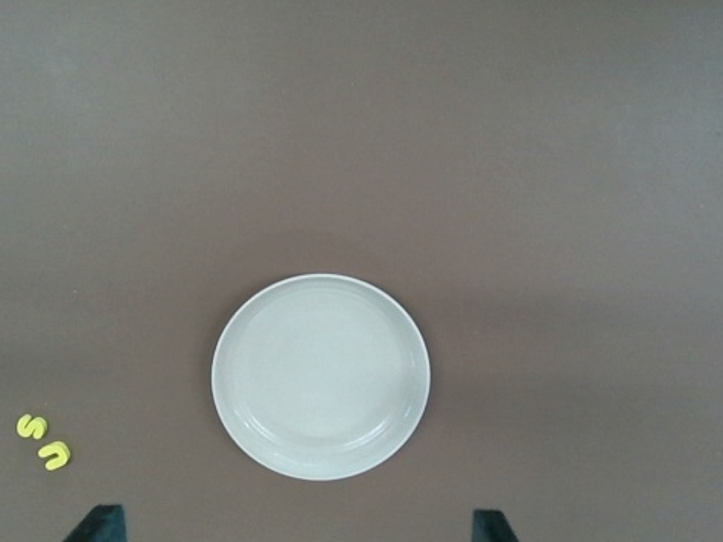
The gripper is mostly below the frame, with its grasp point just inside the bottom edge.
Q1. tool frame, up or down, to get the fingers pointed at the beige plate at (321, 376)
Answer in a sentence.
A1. Move down.

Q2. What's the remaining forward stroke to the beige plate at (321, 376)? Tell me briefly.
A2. Approximately 39 cm.

